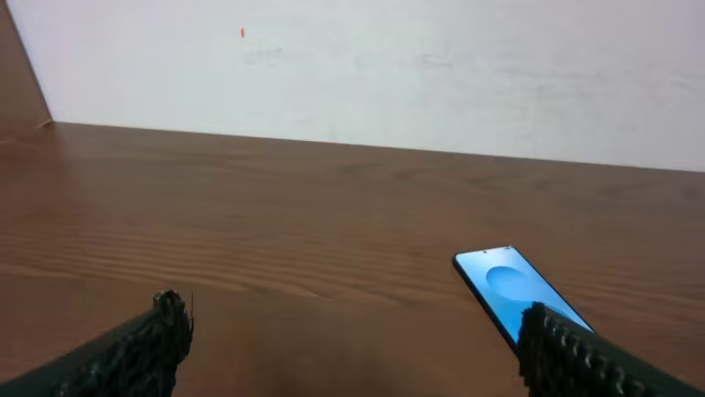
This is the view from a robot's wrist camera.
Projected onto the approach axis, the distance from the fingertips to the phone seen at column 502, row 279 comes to 8.0 inches.
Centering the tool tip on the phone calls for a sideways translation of 5.6 inches right.
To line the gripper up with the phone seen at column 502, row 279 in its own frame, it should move 5.6 inches right and 5.8 inches down.
